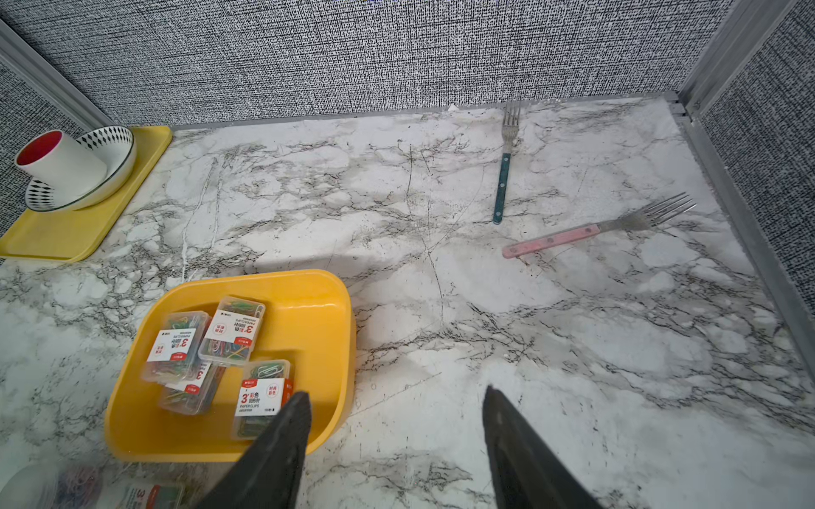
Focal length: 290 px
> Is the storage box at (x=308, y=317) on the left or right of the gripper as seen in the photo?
Left
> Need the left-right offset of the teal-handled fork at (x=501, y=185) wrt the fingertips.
Right by 14.8 cm
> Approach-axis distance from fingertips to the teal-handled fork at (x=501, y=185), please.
~34.2 cm
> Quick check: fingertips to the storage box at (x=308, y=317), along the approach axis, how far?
~22.3 cm
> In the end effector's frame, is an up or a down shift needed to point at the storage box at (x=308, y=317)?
Down
